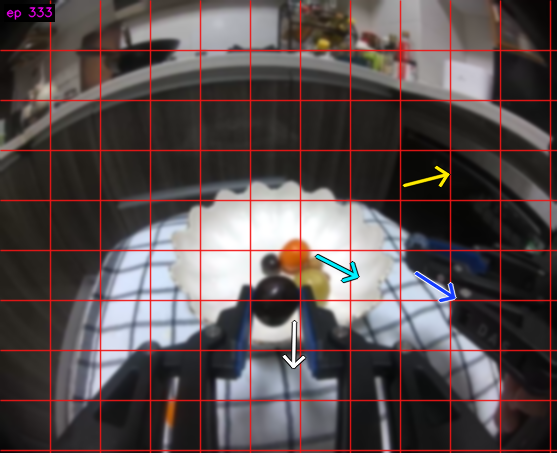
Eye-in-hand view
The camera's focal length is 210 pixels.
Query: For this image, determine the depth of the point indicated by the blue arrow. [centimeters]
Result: 7.8 centimeters
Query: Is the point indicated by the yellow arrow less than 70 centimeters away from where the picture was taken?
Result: yes
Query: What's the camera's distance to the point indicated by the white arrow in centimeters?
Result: 20.1 centimeters
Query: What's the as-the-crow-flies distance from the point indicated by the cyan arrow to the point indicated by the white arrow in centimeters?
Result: 14.5 centimeters
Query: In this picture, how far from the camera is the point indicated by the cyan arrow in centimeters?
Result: 27.4 centimeters
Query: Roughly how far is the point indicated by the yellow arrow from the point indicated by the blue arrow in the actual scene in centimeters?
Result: 56.8 centimeters
